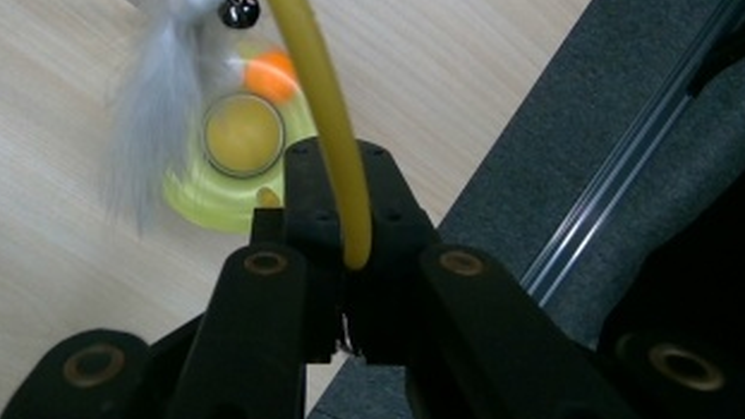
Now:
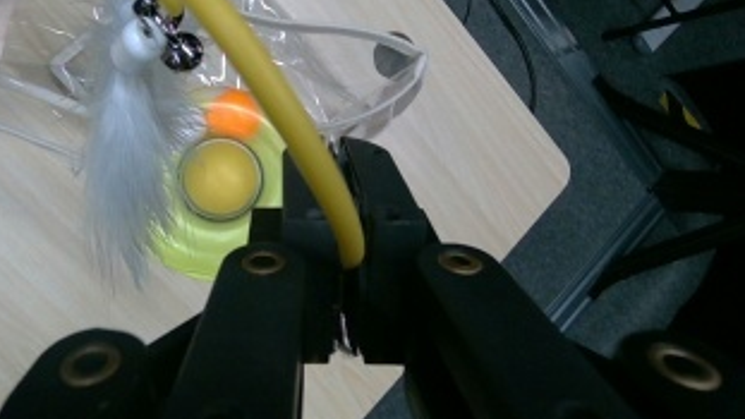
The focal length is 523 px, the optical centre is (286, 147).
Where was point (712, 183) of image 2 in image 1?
out of view
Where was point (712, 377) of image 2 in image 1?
on the gripper
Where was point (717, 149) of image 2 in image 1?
out of view
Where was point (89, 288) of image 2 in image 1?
out of view
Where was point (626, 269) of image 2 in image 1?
[737, 49]
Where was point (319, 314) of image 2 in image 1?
on the gripper
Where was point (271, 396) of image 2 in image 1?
on the gripper
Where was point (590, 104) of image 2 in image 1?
out of view
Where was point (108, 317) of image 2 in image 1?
out of view
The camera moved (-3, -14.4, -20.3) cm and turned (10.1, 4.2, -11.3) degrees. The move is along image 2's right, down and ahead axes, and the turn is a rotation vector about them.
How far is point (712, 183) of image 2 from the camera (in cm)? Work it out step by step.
Same point in image 1: out of view, so can't triangulate
Depth by eye ~ 127.3 cm
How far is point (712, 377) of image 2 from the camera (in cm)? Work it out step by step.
Same point in image 1: it moves with the camera, so can't triangulate
Depth by eye ~ 5.4 cm
